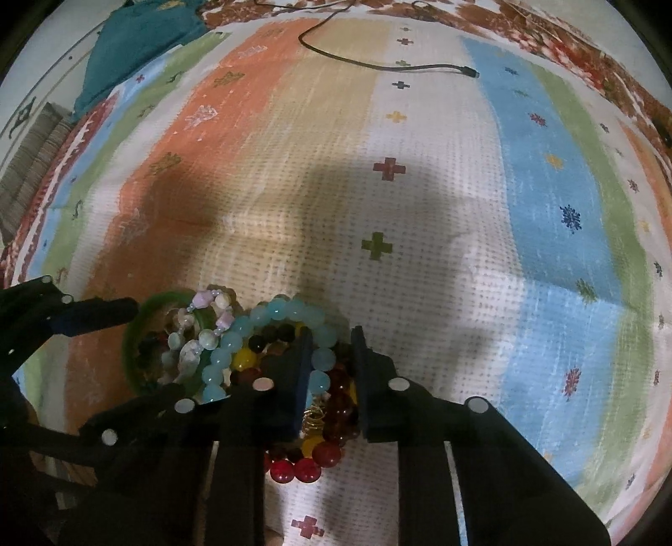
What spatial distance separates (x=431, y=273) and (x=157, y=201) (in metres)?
0.206

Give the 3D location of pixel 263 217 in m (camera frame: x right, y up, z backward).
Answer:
(-0.044, 0.035, -0.150)

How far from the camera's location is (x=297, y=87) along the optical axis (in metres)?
0.193

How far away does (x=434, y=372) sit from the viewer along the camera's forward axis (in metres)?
0.116

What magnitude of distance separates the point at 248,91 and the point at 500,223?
25.2 centimetres

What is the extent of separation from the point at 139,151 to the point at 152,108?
0.099 meters

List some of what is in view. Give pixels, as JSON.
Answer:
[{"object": "light blue bead bracelet", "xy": [235, 336]}, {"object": "teal cloth", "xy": [139, 38]}, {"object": "red bead bracelet", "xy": [303, 466]}]

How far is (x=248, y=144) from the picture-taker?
0.575ft

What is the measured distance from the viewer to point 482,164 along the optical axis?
148mm

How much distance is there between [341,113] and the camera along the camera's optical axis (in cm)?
17.5

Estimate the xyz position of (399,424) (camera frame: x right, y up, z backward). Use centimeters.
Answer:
(1.8, -4.3, -6.3)

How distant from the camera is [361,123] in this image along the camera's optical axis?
169 millimetres

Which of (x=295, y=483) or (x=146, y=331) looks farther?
(x=146, y=331)

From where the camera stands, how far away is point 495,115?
0.164 metres

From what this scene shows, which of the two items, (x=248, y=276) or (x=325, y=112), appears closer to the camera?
(x=248, y=276)

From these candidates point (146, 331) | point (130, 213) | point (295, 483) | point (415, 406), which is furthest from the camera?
point (130, 213)

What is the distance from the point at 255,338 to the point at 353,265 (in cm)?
6.5

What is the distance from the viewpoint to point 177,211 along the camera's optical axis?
162 millimetres
